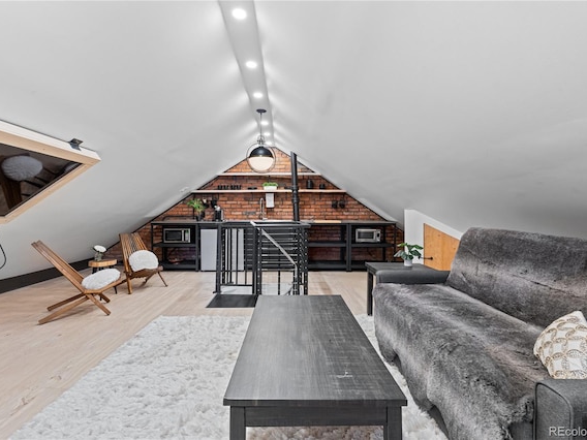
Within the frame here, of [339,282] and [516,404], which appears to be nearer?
[516,404]

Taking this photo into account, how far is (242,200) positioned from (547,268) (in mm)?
5974

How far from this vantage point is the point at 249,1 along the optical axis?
85.4 inches

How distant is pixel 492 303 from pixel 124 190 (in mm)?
4295

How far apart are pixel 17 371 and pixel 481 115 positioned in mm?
3269

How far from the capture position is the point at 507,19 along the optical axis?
119 cm

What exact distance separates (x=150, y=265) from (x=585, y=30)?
4.89 m

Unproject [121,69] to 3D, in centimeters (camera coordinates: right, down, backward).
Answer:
(-115, -101, -229)

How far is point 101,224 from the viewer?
17.2 feet

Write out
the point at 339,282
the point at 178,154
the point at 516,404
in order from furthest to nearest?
the point at 339,282
the point at 178,154
the point at 516,404

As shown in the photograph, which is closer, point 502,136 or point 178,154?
point 502,136

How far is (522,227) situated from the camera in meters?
2.85

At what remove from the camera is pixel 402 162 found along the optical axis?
3.18 meters

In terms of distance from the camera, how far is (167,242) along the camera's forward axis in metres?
6.54

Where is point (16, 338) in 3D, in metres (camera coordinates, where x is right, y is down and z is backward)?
(-2.40, 1.02, -2.94)

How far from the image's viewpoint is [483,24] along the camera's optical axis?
1.27m

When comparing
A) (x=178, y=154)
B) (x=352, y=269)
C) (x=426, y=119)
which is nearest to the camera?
(x=426, y=119)

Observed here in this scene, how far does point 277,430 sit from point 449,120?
188cm

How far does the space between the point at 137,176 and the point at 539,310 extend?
169 inches

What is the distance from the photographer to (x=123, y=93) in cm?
257

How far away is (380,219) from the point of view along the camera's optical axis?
718 centimetres

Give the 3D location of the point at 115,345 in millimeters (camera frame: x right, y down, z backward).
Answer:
(-1444, 1016, -2768)

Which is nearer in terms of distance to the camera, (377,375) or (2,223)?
(377,375)
